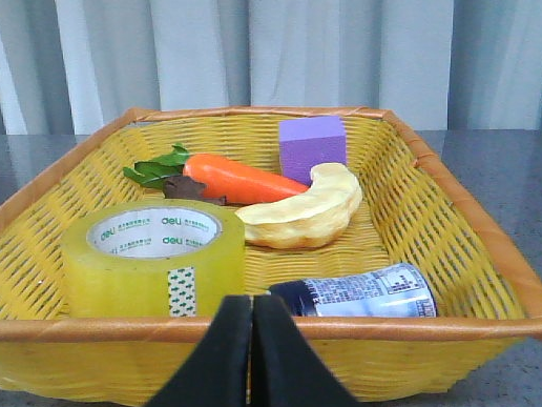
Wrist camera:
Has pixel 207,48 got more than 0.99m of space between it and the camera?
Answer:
No
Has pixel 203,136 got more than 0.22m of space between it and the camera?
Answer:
Yes
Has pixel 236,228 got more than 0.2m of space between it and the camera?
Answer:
Yes
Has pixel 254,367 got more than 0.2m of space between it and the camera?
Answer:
No
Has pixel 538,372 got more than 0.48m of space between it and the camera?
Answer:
No
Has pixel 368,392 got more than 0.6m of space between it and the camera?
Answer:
No
